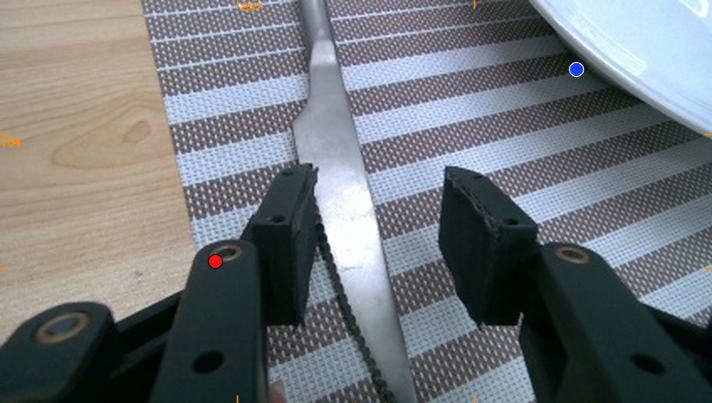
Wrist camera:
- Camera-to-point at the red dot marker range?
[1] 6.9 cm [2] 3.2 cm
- 1
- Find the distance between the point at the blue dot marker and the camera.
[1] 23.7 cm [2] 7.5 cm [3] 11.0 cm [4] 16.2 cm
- 4
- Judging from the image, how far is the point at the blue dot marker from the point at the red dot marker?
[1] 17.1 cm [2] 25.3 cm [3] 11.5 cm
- 1
